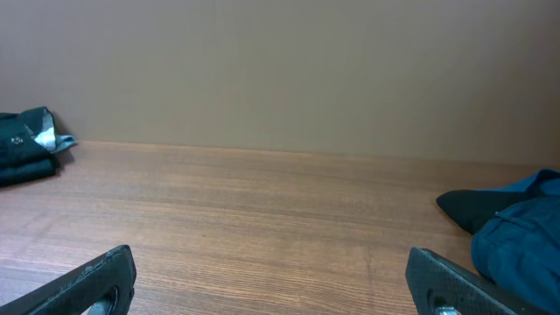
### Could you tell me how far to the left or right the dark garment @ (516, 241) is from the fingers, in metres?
Right: 0.250 m

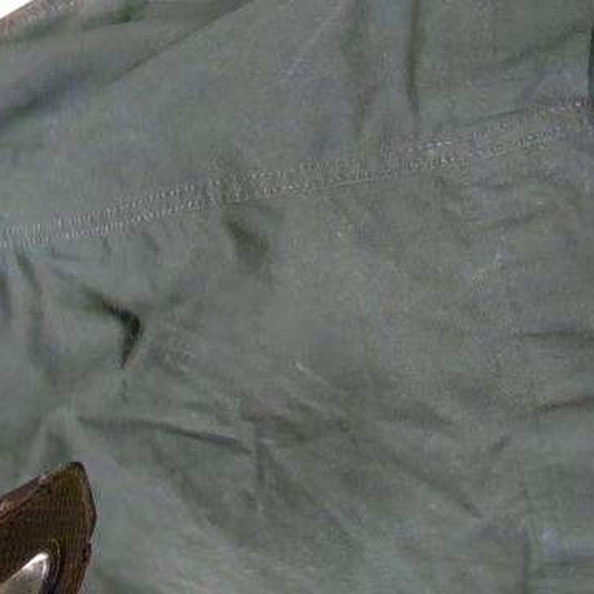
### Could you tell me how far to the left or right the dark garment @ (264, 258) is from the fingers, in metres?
Left: 0.042 m

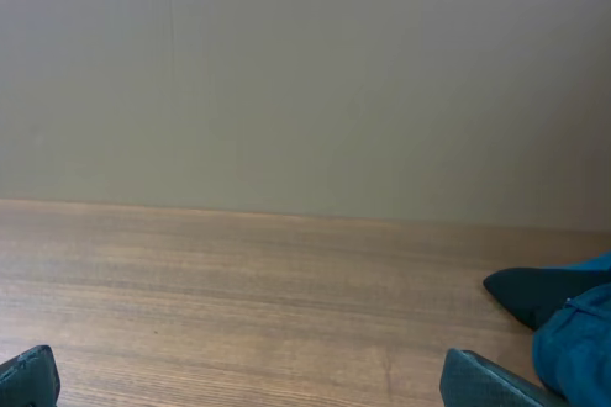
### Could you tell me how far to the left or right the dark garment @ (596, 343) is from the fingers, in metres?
Right: 0.248 m

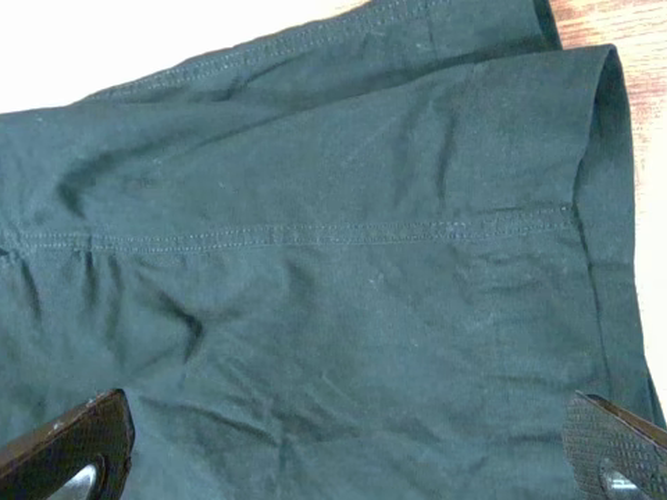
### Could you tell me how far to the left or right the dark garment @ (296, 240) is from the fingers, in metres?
Left: 0.035 m

